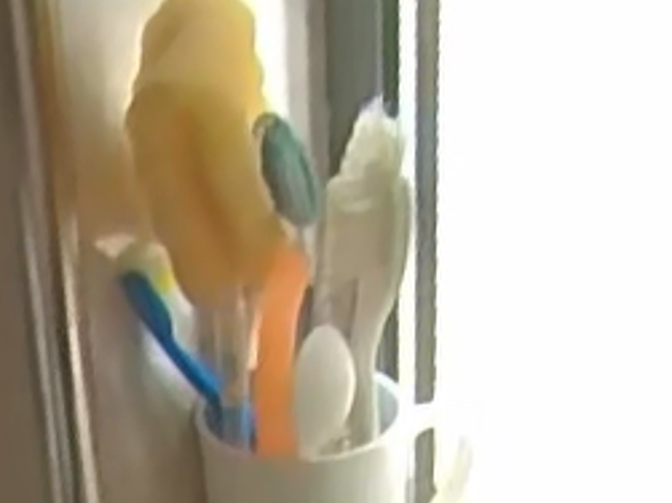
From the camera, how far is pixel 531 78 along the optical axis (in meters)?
0.688

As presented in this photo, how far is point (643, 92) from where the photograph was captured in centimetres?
71.0

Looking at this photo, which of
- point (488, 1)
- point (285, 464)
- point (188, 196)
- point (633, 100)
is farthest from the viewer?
point (633, 100)

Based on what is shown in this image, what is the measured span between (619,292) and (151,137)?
435 millimetres

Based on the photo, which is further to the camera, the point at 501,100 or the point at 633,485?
the point at 633,485

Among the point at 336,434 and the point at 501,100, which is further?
the point at 501,100

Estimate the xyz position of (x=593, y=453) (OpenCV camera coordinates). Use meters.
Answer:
(0.130, 0.103, 0.854)

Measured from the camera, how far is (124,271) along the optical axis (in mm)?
474

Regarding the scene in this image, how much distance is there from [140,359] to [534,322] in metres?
0.353

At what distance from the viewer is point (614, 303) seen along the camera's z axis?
2.628 feet

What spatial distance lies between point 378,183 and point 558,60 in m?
0.274

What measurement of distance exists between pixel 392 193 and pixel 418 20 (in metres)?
0.107

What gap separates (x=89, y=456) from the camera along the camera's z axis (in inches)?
20.12

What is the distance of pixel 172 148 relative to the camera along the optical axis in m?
0.411

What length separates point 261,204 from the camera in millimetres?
426

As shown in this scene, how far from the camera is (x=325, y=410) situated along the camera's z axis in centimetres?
45.0

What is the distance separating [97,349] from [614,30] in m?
0.285

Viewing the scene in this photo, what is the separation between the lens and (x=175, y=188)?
419mm

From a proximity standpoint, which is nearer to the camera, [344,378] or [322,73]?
[344,378]

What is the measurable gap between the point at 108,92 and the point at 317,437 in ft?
0.366

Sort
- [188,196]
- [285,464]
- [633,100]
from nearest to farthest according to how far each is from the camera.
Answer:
[188,196] < [285,464] < [633,100]

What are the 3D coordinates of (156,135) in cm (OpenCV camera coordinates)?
(-4.4, -2.9, 40.6)

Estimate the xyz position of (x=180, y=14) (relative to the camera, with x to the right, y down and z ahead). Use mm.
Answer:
(-40, -61, 419)
